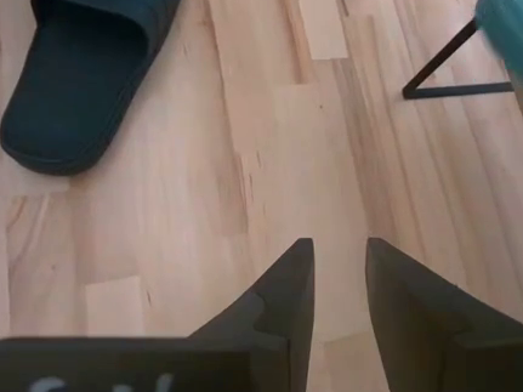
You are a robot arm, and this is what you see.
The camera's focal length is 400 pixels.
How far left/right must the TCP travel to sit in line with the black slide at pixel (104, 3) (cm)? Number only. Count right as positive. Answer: -17.2
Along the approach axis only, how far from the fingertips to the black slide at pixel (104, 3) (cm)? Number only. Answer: 24.4
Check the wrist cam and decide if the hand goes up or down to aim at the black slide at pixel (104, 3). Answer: up
